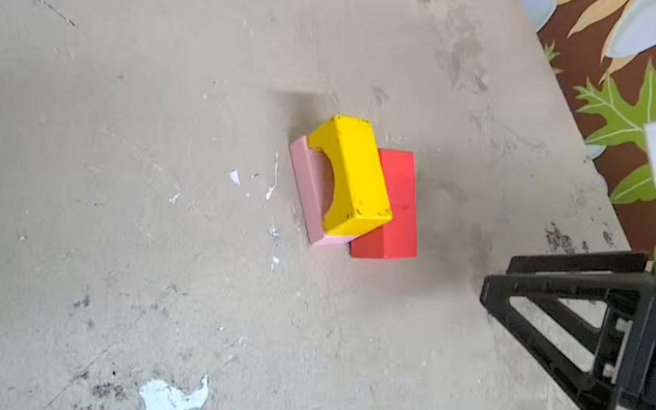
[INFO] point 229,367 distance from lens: 26 centimetres
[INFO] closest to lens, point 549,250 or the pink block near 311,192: the pink block near 311,192
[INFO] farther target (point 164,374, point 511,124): point 511,124
